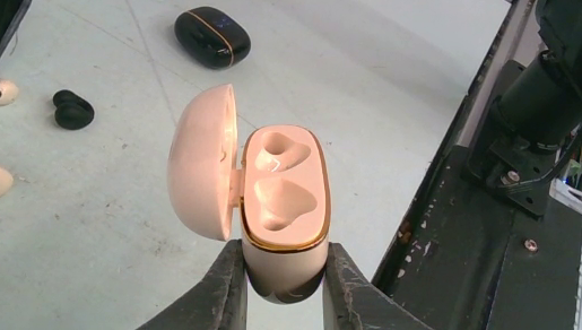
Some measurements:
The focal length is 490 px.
**Distance to the surface at [474, 203] exceeds distance to the charging case seen at [285, 196] by how much (millimeters)? No need to be exact. Reply in plain English.**
The extra depth of the surface at [474, 203] over the charging case seen at [285, 196] is 230 millimetres.

**Out of the surface at [140, 46] and the surface at [130, 327], which one is the farther away? Reply in plain English.**
Ranking the surface at [140, 46] and the surface at [130, 327] by depth, the farther comes out as the surface at [140, 46].

**The surface at [408, 74] — depth (millimeters)? No need to be exact. Reply in plain English.**
Looking through the camera, the surface at [408, 74] is about 442 millimetres away.

